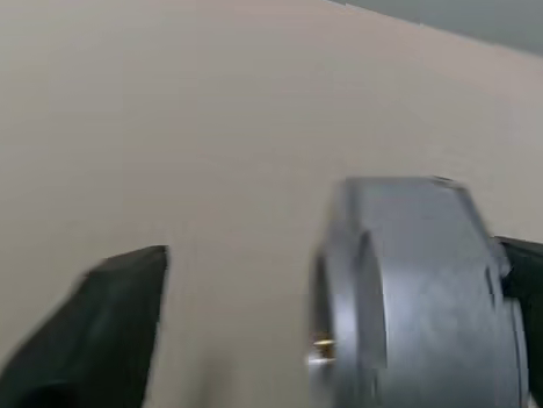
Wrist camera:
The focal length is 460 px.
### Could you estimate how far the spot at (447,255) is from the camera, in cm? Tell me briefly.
From the viewpoint of this photo, the spot at (447,255) is 9cm away.

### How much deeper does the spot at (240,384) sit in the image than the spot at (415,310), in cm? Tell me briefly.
Relative to the camera, the spot at (240,384) is deeper than the spot at (415,310) by 4cm.

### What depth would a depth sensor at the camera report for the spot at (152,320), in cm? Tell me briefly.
The range from the camera to the spot at (152,320) is 9cm.

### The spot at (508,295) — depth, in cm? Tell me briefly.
The range from the camera to the spot at (508,295) is 8cm.

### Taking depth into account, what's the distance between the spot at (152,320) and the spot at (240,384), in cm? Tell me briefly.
The vector from the spot at (152,320) to the spot at (240,384) has a length of 4cm.

